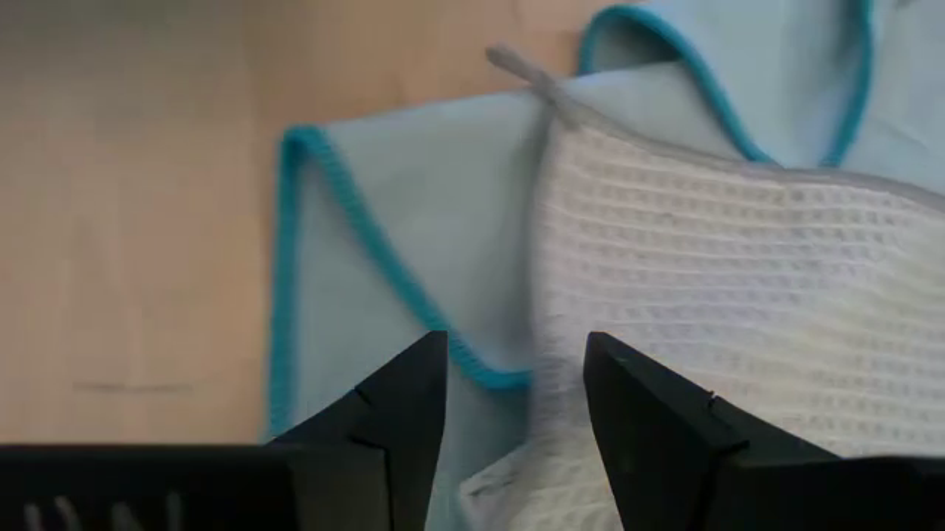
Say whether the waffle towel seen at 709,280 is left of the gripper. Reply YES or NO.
NO
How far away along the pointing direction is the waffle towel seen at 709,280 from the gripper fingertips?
That'd be 5.1 centimeters.
